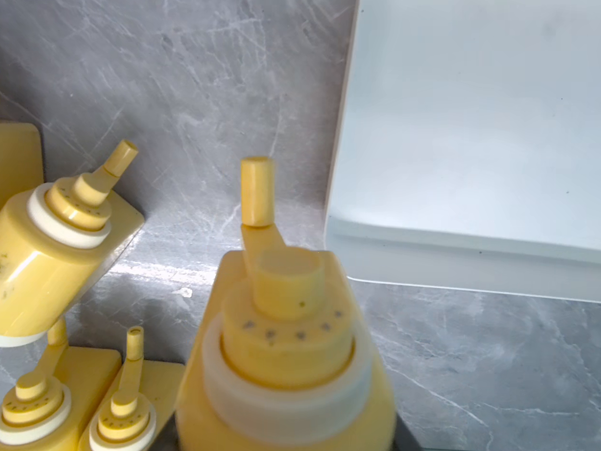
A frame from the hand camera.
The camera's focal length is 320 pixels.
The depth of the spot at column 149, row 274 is 23.1 cm.
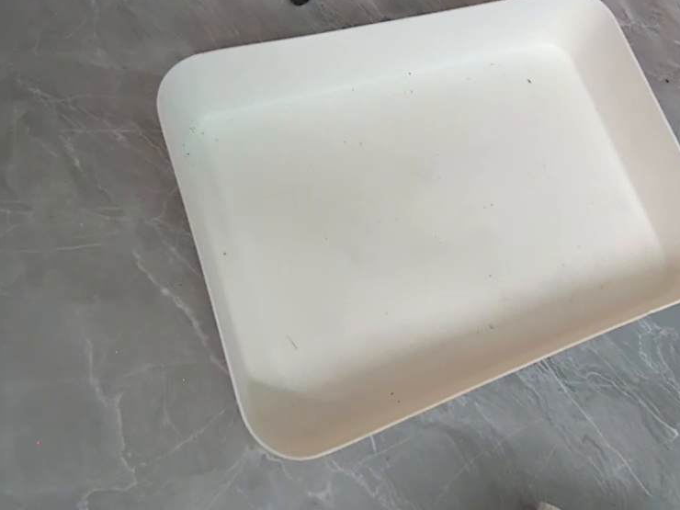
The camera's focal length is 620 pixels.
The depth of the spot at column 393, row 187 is 34.7 cm.
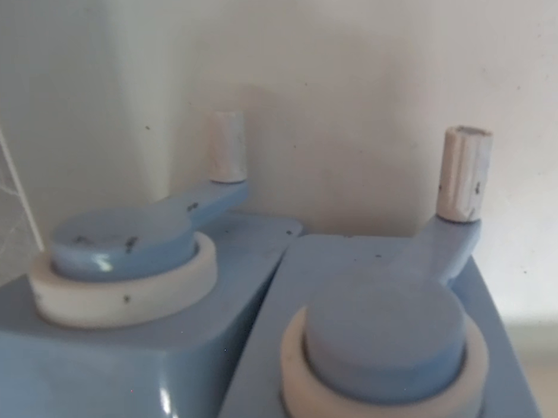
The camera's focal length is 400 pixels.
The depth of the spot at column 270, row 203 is 14.8 cm.
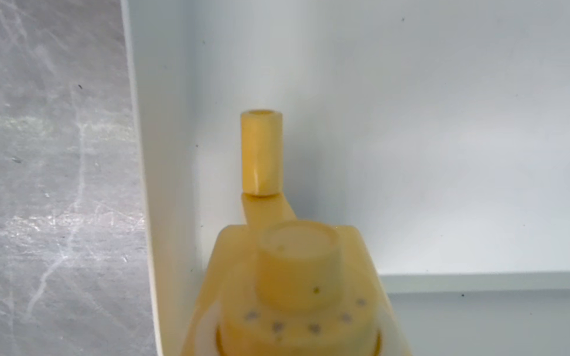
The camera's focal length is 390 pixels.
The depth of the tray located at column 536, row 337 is 17.0 cm.
